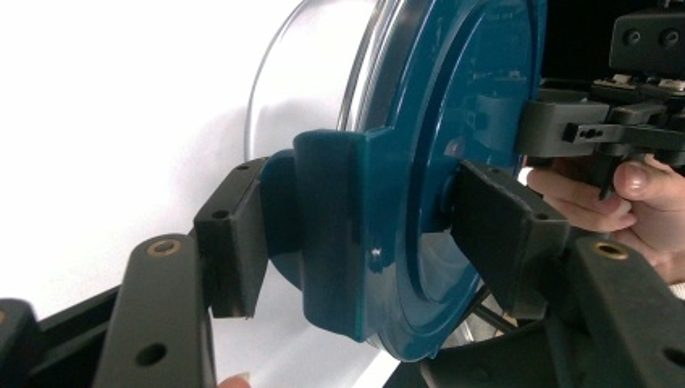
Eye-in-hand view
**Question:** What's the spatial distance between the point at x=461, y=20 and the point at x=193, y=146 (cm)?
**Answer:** Around 11 centimeters

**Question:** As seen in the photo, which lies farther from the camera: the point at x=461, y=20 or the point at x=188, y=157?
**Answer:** The point at x=188, y=157

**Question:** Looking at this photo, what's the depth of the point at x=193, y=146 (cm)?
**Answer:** Around 14 centimeters

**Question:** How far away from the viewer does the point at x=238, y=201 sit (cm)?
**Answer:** Around 8 centimeters

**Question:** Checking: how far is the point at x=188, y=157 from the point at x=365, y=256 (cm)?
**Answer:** Around 9 centimeters

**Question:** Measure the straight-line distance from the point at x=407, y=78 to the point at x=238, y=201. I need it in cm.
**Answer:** Around 5 centimeters

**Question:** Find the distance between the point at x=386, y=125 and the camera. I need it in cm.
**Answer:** Around 8 centimeters

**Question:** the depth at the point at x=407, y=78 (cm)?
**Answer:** Around 8 centimeters

